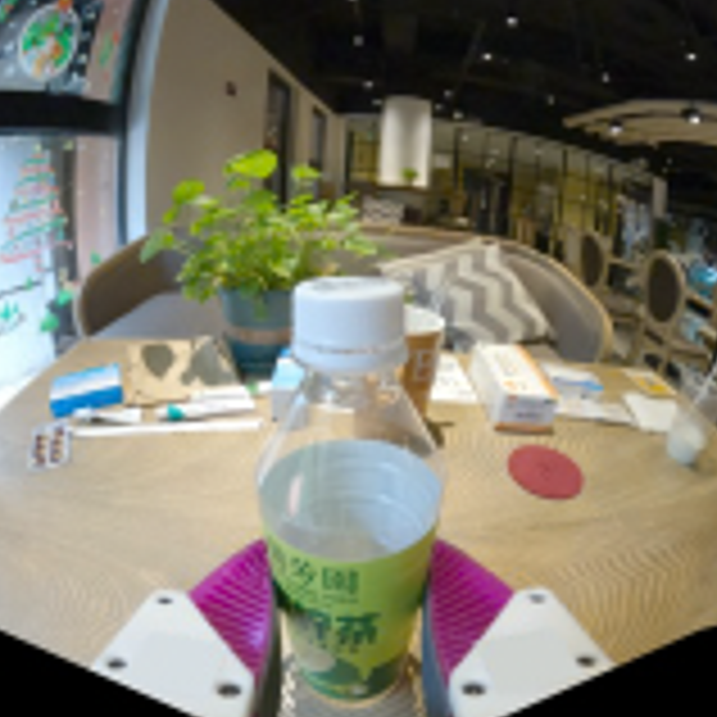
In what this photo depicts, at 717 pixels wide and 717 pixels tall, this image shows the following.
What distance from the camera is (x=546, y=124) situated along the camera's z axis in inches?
181.66

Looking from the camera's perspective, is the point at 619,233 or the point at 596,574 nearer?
the point at 596,574

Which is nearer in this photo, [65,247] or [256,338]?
[256,338]

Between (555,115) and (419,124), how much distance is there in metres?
2.255

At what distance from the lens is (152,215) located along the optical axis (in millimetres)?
1626

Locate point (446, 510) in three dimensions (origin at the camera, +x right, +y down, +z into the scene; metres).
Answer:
(0.078, 0.131, 0.322)

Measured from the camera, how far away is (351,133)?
217.88 inches

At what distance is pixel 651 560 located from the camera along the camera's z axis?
0.247 meters

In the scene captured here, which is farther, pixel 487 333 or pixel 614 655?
pixel 487 333

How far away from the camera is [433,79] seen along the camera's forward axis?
13.905 feet

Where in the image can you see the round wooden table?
[47, 515]

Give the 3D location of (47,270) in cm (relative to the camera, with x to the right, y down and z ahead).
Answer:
(-122.2, -37.6, 117.0)

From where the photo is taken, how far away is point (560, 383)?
0.540 meters

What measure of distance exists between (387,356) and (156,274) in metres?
1.666

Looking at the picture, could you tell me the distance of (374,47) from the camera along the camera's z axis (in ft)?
11.606

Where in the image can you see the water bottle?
[347, 515]

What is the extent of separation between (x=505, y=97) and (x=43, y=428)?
6254 millimetres

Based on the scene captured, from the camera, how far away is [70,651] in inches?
5.69

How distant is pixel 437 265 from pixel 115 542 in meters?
1.295
